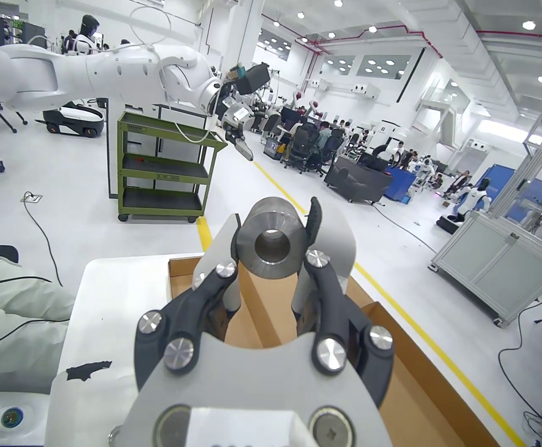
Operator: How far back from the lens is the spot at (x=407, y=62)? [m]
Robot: 4.427 metres
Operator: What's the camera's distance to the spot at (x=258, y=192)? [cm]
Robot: 242.1 centimetres
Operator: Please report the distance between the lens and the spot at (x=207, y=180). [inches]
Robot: 60.3 inches
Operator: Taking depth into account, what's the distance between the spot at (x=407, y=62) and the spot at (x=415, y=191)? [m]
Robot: 3.363 metres
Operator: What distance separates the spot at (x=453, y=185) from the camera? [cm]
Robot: 339.0 centimetres
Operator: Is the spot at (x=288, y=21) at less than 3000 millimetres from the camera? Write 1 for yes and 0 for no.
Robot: 0
